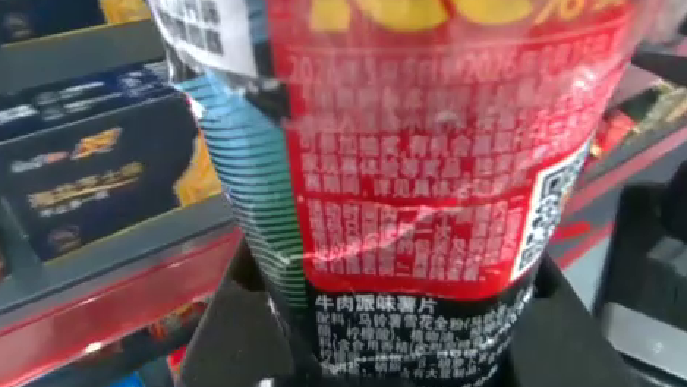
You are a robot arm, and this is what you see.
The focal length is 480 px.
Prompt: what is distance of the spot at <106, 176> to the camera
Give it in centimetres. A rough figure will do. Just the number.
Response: 25

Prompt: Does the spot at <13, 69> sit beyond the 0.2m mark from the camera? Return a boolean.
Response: True

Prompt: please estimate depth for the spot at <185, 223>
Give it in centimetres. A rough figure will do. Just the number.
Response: 32

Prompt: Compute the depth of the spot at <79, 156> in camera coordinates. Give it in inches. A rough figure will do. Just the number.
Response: 9

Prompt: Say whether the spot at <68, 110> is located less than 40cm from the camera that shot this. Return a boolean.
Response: True

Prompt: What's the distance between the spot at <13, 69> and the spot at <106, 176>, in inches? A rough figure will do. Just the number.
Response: 7

